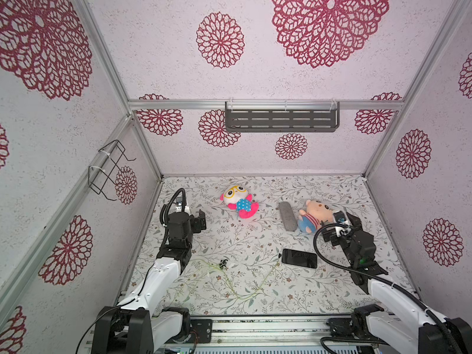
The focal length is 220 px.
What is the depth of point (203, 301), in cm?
82.1
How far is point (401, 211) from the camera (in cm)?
101.1
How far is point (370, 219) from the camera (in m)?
1.059
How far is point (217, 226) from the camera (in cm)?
102.9
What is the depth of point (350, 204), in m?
1.119
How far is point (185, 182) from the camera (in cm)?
121.0
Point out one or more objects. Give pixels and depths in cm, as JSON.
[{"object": "green wired earphones", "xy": [222, 265], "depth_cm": 89.8}]
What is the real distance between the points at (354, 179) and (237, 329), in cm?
95.4
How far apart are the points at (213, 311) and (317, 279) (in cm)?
41.6
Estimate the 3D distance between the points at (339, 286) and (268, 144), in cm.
72.5
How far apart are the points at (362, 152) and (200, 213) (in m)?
0.909
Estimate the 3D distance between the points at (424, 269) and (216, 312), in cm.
82.7
